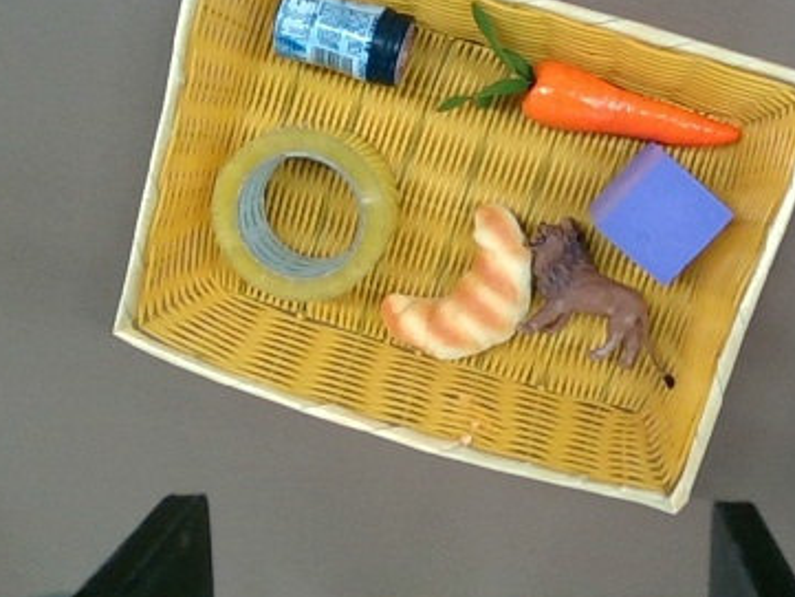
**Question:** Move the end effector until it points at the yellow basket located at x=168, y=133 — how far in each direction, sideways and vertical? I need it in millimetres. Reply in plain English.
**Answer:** 209 millimetres to the left and 65 millimetres up in the gripper frame.

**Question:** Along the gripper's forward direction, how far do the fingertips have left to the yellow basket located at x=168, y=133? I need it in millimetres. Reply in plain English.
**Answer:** 379 millimetres along the approach axis.

